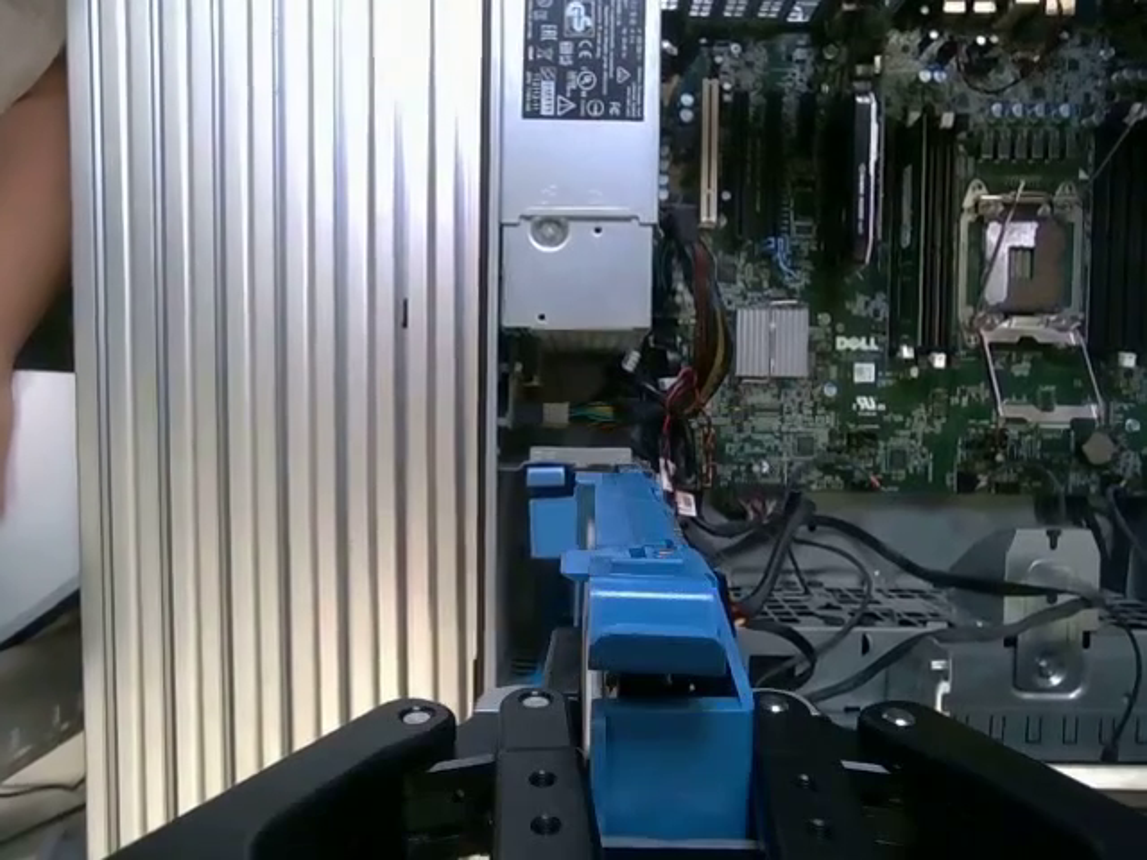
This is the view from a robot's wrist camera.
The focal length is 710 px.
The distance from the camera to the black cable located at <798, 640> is 36cm.
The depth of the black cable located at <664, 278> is 42cm.
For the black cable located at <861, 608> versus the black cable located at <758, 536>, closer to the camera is the black cable located at <861, 608>.
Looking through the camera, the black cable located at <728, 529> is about 43cm away.
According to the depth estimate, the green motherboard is 43cm from the camera.
